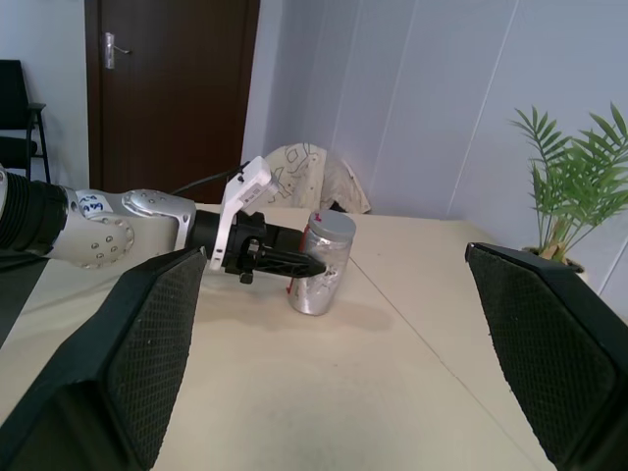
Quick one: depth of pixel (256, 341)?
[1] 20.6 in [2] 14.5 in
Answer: 2
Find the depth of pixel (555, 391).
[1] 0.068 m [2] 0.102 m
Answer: 1
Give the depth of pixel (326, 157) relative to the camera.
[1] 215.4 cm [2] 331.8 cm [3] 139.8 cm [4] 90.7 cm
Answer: 3
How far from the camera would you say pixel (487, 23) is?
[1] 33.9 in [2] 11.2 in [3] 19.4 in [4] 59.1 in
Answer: 1
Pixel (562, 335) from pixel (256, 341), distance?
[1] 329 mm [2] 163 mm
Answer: 1
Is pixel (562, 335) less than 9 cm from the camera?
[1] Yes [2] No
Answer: 1
